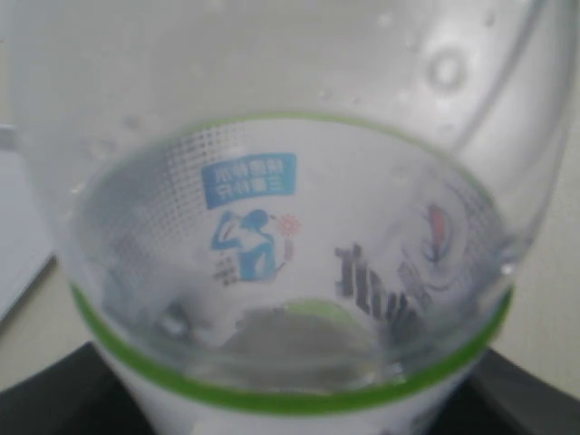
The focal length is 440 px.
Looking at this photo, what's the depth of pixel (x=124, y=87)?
38.0 cm from the camera.

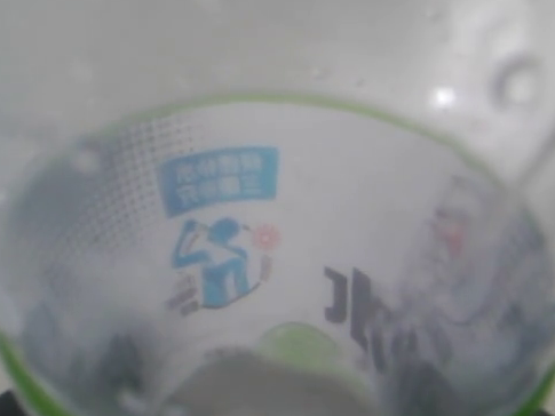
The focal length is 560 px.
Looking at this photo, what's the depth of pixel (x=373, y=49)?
33.3 cm from the camera.

